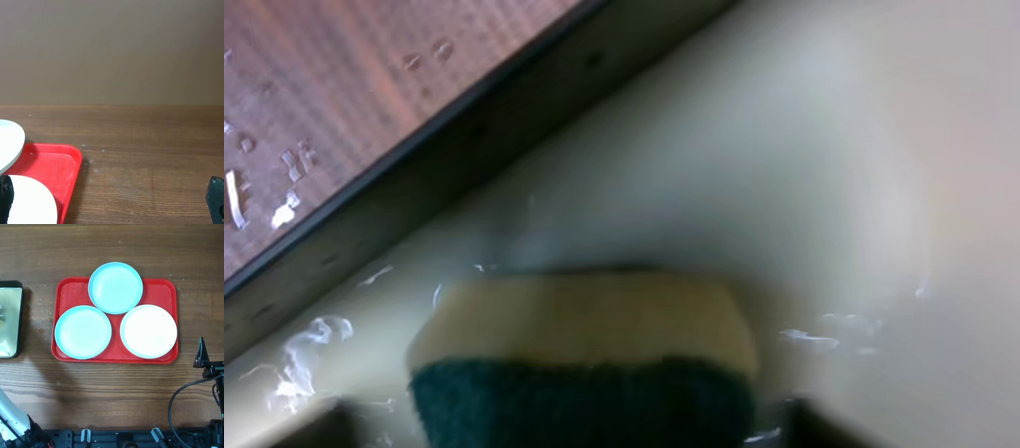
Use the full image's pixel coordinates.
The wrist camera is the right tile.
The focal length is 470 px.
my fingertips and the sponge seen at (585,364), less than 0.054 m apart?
yes
